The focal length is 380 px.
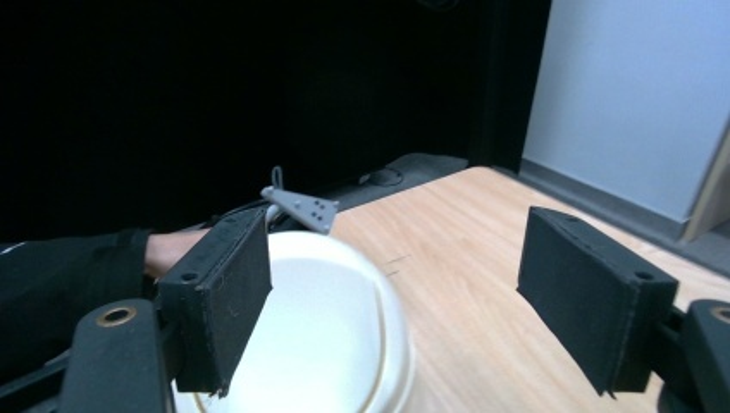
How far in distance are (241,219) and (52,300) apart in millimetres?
292

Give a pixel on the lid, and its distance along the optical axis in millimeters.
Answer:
(327, 343), 195 millimeters

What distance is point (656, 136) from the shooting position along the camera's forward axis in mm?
1326

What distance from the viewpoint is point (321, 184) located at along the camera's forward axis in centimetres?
158.9

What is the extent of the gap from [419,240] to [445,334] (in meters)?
0.165

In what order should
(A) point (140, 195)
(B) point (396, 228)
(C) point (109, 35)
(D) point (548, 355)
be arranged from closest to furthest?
(D) point (548, 355), (B) point (396, 228), (C) point (109, 35), (A) point (140, 195)

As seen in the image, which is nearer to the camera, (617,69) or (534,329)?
(534,329)

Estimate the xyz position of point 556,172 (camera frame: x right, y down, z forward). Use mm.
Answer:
(884, -152, 1711)

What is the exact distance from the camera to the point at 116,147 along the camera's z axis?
1.154 m

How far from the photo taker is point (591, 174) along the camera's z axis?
1585 mm

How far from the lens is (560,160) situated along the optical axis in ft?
5.548

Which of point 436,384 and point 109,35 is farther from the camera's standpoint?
point 109,35

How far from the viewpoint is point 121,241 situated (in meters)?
0.314

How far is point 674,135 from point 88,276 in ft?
5.410

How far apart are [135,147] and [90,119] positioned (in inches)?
5.35

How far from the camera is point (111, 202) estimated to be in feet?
3.997

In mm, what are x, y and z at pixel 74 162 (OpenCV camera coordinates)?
(-874, -131, 1121)

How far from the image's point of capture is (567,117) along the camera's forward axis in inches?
62.92
